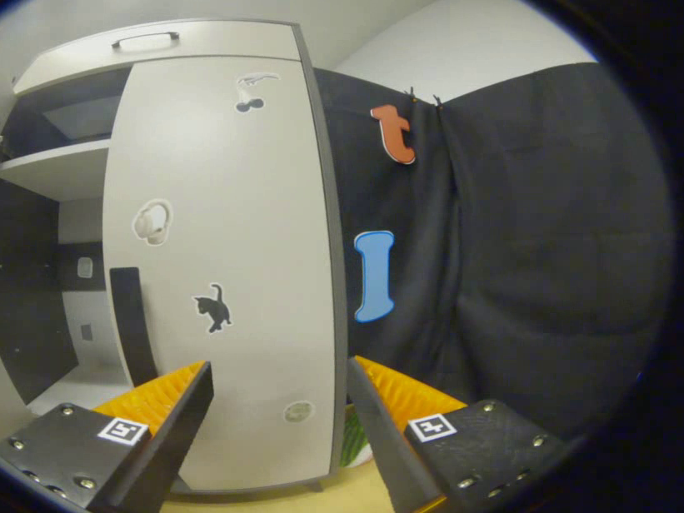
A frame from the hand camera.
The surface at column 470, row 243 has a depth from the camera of 93.0 cm.
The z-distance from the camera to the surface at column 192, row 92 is 21.0 cm.
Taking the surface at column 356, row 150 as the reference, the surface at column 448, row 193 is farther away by 18.7 cm.
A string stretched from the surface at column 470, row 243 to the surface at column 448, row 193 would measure 22.2 cm.
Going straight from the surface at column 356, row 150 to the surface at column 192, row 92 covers 60.0 cm.
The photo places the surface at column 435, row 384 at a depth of 96.5 cm.
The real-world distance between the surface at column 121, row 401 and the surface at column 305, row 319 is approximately 21.5 cm.
